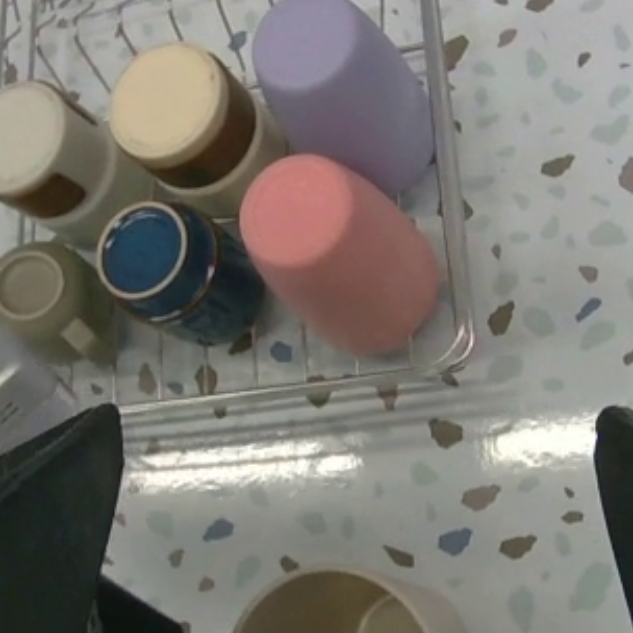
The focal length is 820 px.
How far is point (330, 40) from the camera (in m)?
0.361
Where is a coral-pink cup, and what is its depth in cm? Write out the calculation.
Location: (332, 244)
Endpoints: (289, 305), (388, 200)
Apparent size = sqrt((388 - 289)^2 + (305 - 200)^2) = 144 px
Physical size: about 6.4 cm
Distance = focal length * physical size / apparent size = 820 * 6.4 / 144 = 36.4 cm
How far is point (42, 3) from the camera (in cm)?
60.7
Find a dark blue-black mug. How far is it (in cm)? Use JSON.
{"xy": [178, 273], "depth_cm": 39.0}
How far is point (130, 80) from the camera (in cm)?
41.7
